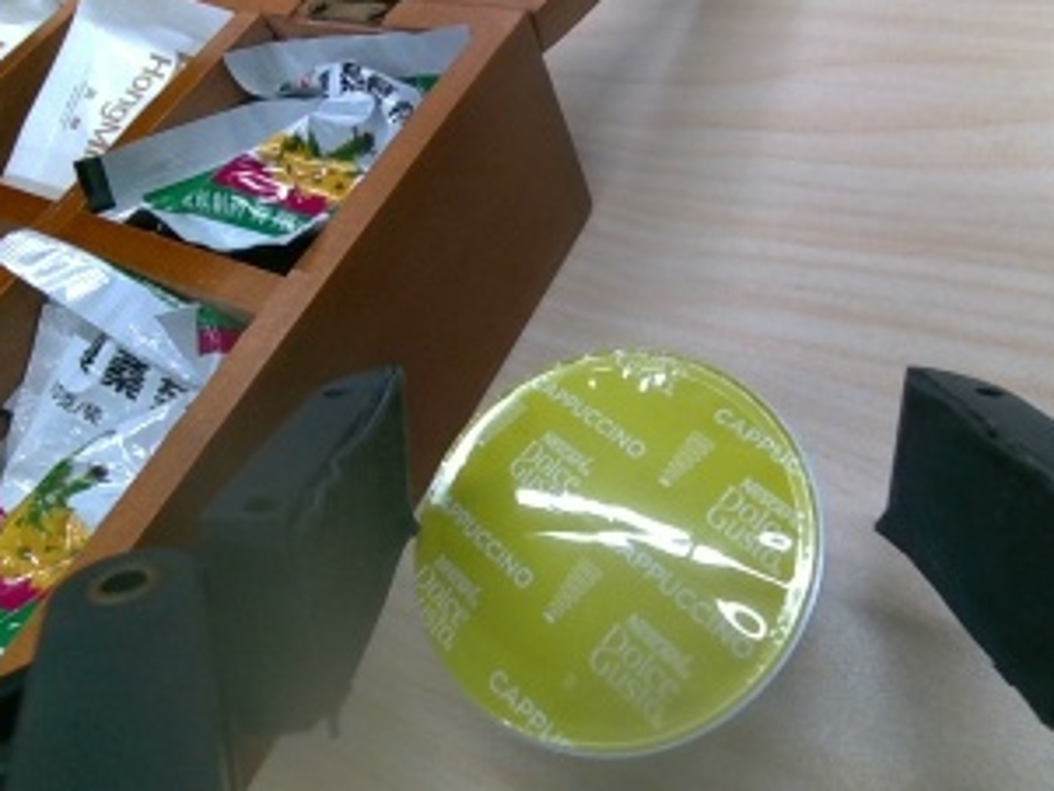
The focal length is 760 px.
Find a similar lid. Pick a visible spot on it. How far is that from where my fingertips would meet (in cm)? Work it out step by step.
Where the fingertips would meet: pixel (643, 414), depth: about 11.2 cm
Similar lid: pixel (618, 551), depth: about 8.2 cm
Forward = object depth - fingertip depth = 8.2 - 11.2 = -3.0 cm
Right of the fingertips: about -0.5 cm
Down from the fingertips: about 1.3 cm
Distance = sqrt(forward^2 + right^2 + down^2) = sqrt((-3.0)^2 + (-0.5)^2 + 1.3^2) = 3.3 cm
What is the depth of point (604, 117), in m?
0.190
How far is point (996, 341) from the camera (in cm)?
13.5
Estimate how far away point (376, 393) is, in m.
0.087
